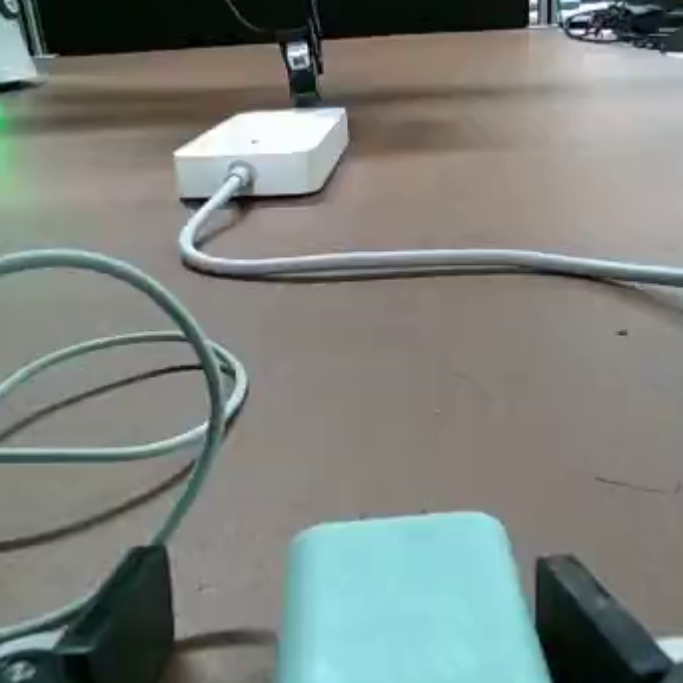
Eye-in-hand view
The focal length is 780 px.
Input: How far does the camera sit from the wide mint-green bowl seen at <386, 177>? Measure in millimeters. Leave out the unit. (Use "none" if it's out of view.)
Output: none
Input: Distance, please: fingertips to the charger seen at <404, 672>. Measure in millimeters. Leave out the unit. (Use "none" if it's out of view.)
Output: 47
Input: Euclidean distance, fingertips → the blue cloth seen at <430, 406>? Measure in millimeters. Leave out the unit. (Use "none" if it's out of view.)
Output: none
